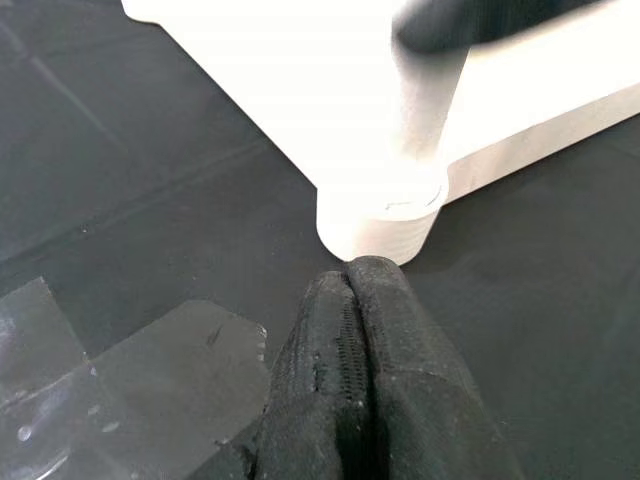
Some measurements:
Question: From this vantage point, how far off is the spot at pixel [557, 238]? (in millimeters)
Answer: 202

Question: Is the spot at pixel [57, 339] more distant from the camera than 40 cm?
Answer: No.

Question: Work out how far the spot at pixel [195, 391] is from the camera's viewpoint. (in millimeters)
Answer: 141

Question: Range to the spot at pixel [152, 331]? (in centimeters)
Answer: 15.6

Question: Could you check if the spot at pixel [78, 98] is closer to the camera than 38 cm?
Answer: Yes.

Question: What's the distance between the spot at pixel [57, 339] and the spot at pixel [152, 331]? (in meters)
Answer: 0.033

